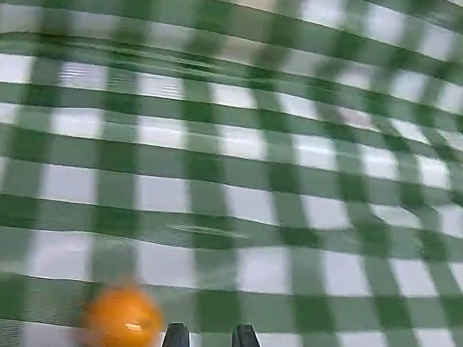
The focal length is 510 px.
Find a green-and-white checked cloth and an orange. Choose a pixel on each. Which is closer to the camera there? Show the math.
Green-and-white checked cloth: at (361, 58), depth ≈ 43.6 cm
Orange: at (122, 323), depth ≈ 23.2 cm
Comparison: 23.2 < 43.6
Answer: orange
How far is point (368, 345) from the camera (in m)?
0.301
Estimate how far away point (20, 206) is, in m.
0.290
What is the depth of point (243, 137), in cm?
38.6
